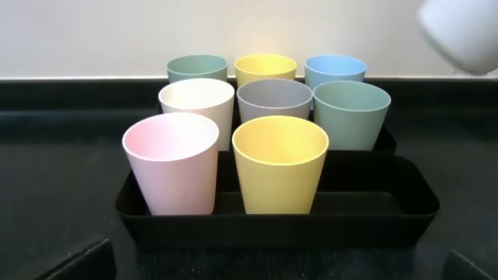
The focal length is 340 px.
I want to know how far the tray at (277, 226) is from the camera.
Options: 44.7 centimetres | 26.6 centimetres
Answer: 26.6 centimetres
Quick one: depth of the spot at pixel (89, 74)?
Options: 33.0 centimetres | 50.4 centimetres
Answer: 50.4 centimetres
i need the depth for the spot at pixel (289, 98)
Options: 37.0 centimetres | 23.3 centimetres
Answer: 37.0 centimetres
Estimate how far the spot at pixel (89, 74) lies from the tray at (277, 226) in the physical scene.
Options: 94.8 centimetres | 24.3 centimetres | 38.2 centimetres | 60.2 centimetres
Answer: 38.2 centimetres
What distance is the spot at pixel (74, 46) from the camera at?
Options: 83.1 centimetres | 48.2 centimetres
Answer: 48.2 centimetres
